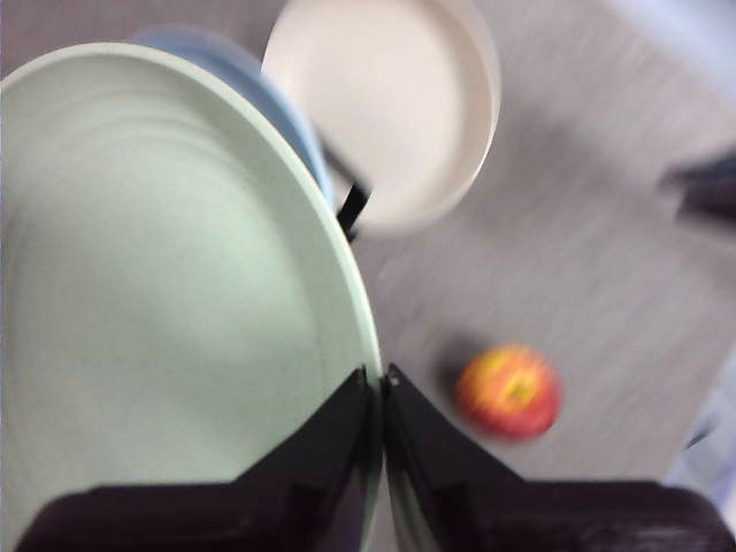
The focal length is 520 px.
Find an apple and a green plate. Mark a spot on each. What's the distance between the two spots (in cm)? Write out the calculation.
Apple: pixel (507, 390), depth ≈ 37.8 cm
Green plate: pixel (188, 311), depth ≈ 16.5 cm
Gap in the image plane ≈ 17.0 cm
Depth gap = 37.8 − 16.5 = 21.3 cm
Straight-line distance = √(gap in the image plane² + depth gap²) = √(17.0² + 21.3²) = 27.3 cm
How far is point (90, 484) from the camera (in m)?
0.187
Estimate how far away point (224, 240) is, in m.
0.155
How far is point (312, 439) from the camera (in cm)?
9.2
